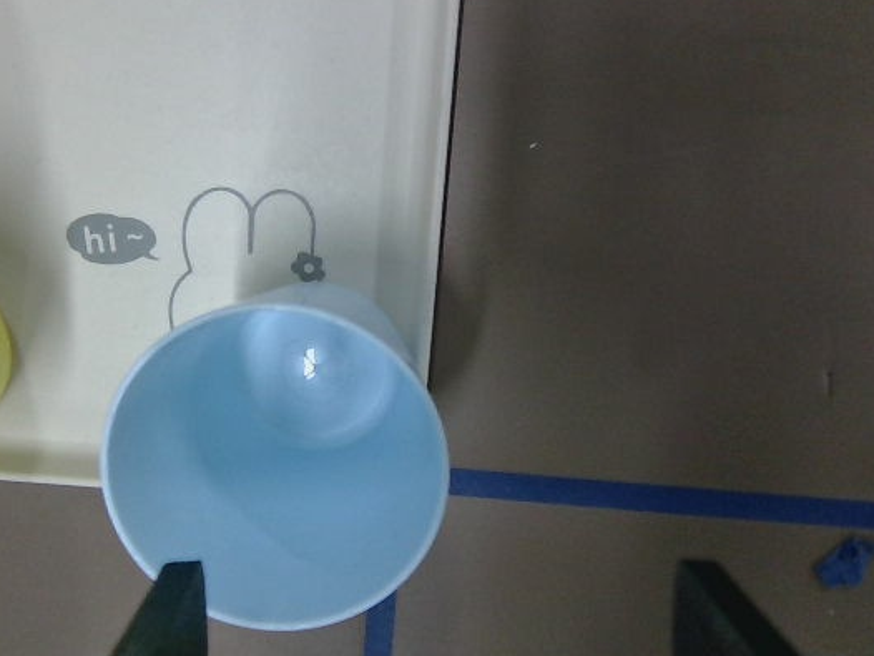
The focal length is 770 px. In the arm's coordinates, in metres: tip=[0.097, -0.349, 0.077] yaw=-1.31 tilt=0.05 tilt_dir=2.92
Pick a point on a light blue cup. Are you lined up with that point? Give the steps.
Light blue cup: at (274, 447)
Going straight down, the gripper lands at: (445, 552)
Gap right in the picture ≈ -0.050 m
Gap up in the picture ≈ 0.000 m
Picture right, in the arm's axes = (cos(yaw), sin(yaw)) = (cos(-1.31), sin(-1.31)) = (0.258, -0.966)
Picture up, in the arm's axes = (-sin(yaw), cos(yaw)) = (0.966, 0.258)
Move = gap right * picture right + gap up * picture up = -0.050 * (0.258, -0.966) + 0.000 * (0.966, 0.258) = (-0.013, 0.048) m
New position = tip + move = (0.097, -0.349) + (-0.013, 0.048) = (0.084, -0.301) m
Length of the move = sqrt((-0.013)^2 + 0.048^2) = 0.050 m
Lined up (within 0.02 m)? 0.050 >= 0.02, so no
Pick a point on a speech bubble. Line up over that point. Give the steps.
Speech bubble: at (105, 238)
Going straight down, the gripper lands at: (445, 552)
Gap right in the picture ≈ -0.103 m
Gap up in the picture ≈ 0.065 m
Picture right, in the arm's axes = (cos(yaw), sin(yaw)) = (cos(-1.31), sin(-1.31)) = (0.258, -0.966)
Picture up, in the arm's axes = (-sin(yaw), cos(yaw)) = (0.966, 0.258)
Move = gap right * picture right + gap up * picture up = -0.103 * (0.258, -0.966) + 0.065 * (0.966, 0.258) = (0.036, 0.116) m
New position = tip + move = (0.097, -0.349) + (0.036, 0.116) = (0.133, -0.233) m
Length of the move = sqrt(0.036^2 + 0.116^2) = 0.121 m
Lined up before moving (within 0.02 m)? 0.121 >= 0.02, so no
